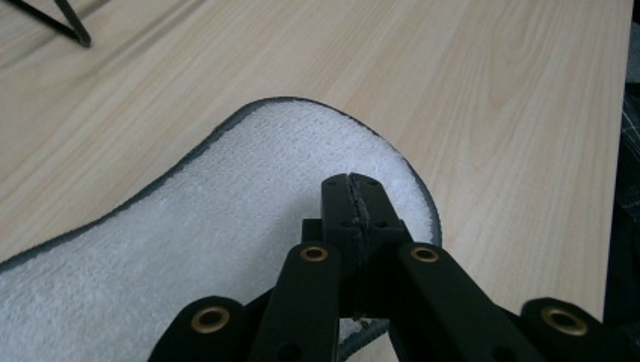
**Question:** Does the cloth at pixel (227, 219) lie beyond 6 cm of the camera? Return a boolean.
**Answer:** true

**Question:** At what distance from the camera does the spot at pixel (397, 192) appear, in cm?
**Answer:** 13.1 cm

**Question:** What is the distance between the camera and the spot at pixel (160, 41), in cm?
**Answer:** 15.6 cm

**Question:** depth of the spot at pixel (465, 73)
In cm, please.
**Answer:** 18.1 cm

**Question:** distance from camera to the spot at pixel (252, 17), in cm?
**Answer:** 17.2 cm

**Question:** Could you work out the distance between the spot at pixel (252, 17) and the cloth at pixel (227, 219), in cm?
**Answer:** 11.2 cm

